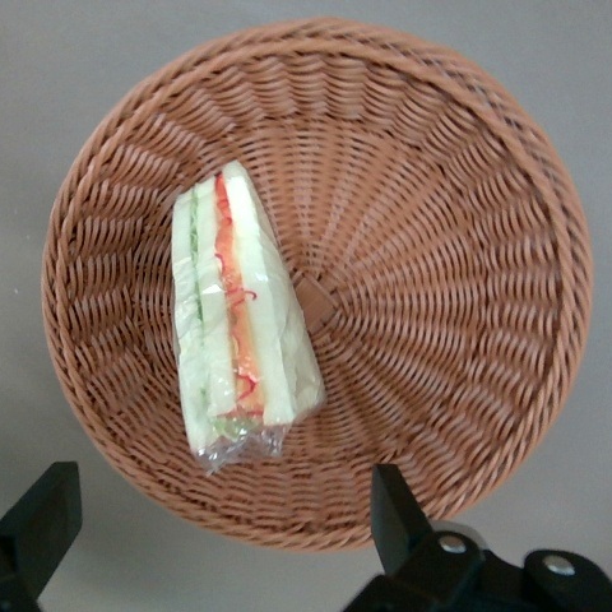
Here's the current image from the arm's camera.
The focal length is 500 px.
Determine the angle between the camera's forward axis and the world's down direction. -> 14 deg
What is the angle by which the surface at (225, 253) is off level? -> 44 deg
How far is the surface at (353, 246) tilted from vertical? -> 85 deg
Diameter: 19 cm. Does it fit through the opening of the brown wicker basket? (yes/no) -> yes
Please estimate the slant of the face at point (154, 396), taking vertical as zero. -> 33 deg
